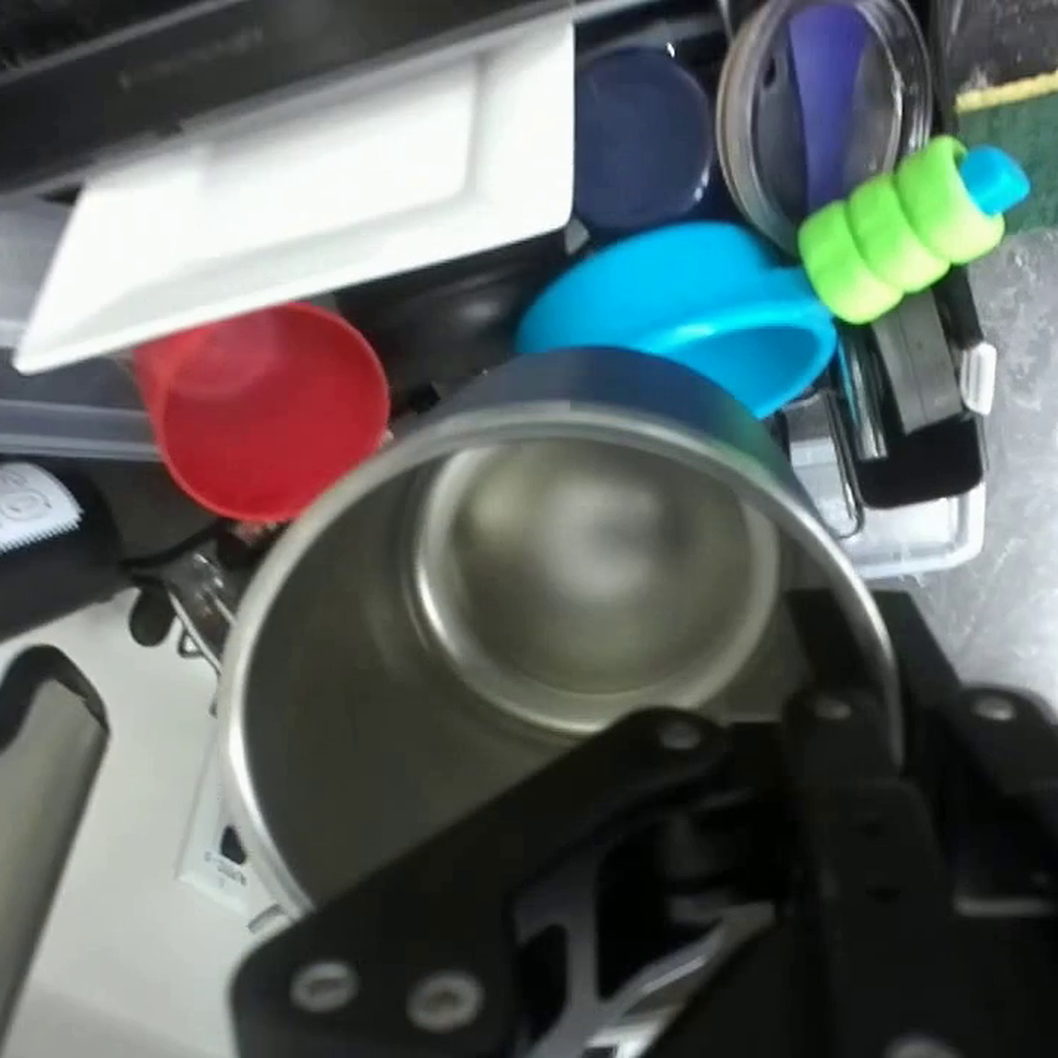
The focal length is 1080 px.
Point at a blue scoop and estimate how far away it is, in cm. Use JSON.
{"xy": [672, 294], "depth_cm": 33.8}
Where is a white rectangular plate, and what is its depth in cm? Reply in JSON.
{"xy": [310, 169], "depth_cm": 34.0}
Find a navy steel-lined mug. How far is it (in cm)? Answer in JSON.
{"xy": [591, 573], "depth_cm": 22.5}
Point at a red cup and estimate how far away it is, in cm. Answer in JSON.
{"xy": [266, 412], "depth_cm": 38.0}
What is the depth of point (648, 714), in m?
0.123
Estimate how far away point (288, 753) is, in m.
0.169
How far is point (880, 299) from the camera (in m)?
0.339
